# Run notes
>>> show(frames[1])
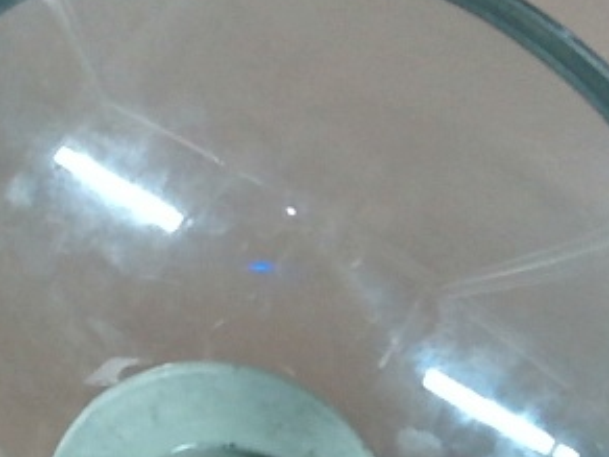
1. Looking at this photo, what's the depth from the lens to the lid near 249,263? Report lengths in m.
0.300 m
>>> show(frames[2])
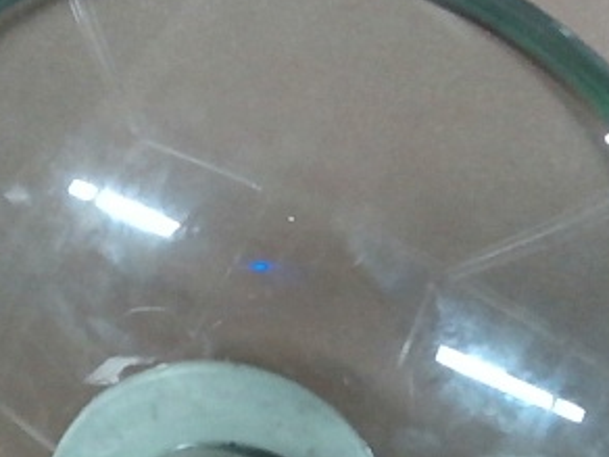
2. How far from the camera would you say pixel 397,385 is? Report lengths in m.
0.197 m
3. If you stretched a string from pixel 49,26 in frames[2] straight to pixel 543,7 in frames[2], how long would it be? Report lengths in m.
0.110 m
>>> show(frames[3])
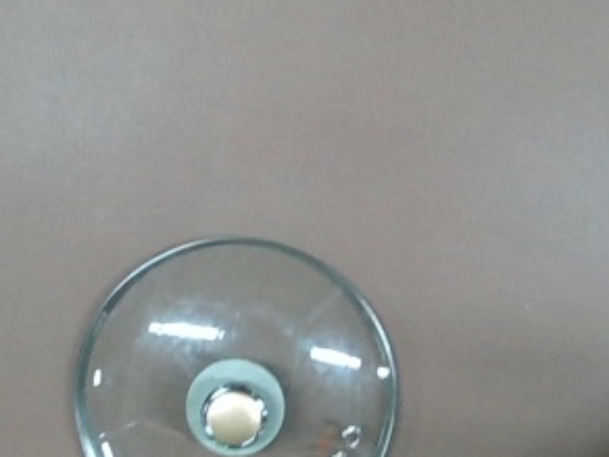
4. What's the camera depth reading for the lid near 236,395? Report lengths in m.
0.546 m
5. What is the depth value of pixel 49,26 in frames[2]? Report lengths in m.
0.181 m
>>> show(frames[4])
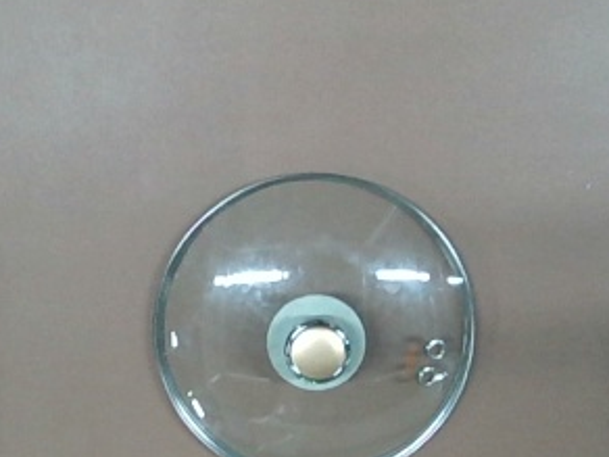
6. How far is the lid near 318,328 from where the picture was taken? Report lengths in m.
0.555 m
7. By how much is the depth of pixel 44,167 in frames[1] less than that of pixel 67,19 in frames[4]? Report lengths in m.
0.318 m
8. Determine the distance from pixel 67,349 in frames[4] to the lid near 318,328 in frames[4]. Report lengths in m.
0.201 m
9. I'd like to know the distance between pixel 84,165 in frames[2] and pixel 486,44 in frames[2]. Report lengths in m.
0.096 m
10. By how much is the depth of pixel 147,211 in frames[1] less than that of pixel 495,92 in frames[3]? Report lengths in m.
0.327 m
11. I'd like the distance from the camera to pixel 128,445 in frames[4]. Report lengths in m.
0.621 m
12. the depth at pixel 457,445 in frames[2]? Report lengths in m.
0.201 m
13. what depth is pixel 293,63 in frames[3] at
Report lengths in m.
0.599 m
